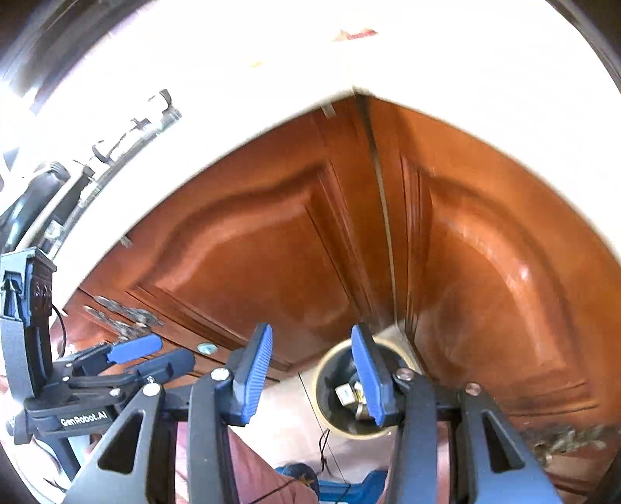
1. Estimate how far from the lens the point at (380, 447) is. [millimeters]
527 millimeters.
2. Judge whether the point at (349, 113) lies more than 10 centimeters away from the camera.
Yes.
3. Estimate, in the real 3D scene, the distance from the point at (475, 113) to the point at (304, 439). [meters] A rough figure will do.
0.83 meters.
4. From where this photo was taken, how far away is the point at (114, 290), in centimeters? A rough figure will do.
23 centimeters.
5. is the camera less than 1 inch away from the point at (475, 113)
No.
